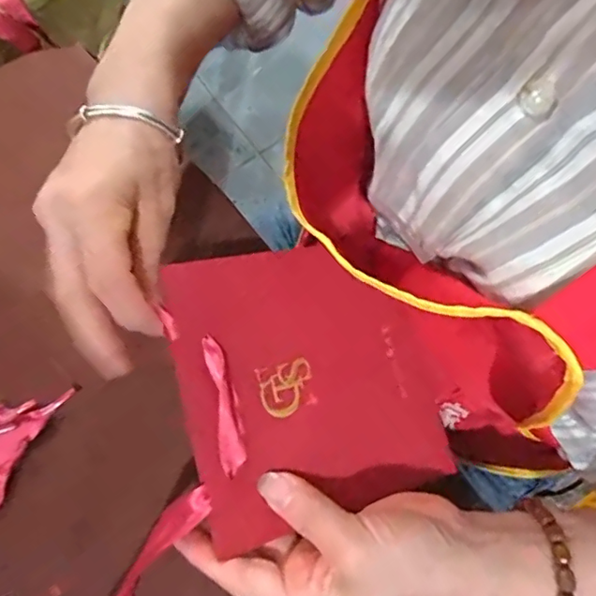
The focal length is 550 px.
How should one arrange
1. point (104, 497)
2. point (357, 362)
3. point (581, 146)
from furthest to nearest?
point (104, 497), point (357, 362), point (581, 146)

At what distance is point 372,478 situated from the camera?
285 mm

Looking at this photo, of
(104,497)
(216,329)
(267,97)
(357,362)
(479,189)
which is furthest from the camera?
(267,97)

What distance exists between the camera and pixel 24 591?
31.6cm

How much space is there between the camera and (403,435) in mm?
298

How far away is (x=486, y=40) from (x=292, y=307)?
157mm

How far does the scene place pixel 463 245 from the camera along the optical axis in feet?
0.659

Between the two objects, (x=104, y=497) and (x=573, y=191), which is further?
(x=104, y=497)

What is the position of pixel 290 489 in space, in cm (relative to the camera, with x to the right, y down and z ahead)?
(-0.4, 9.2, 26.3)

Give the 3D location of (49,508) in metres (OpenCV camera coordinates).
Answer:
(-0.147, 0.124, 0.324)

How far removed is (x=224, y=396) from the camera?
25.7 cm

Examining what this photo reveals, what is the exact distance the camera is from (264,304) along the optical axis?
0.281 metres

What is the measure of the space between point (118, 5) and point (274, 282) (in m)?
0.400

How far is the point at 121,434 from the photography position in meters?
0.329

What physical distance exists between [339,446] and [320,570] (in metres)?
0.060

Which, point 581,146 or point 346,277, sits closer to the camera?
point 581,146

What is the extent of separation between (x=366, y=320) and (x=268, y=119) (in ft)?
2.366

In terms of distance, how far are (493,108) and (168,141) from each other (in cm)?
15.5

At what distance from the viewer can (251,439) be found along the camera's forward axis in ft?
0.874

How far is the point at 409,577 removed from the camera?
0.760 feet

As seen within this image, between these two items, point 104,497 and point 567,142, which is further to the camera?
point 104,497

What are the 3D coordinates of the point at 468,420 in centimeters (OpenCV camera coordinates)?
(11.3, 8.2, 36.5)

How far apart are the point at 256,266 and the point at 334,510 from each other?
0.403 ft
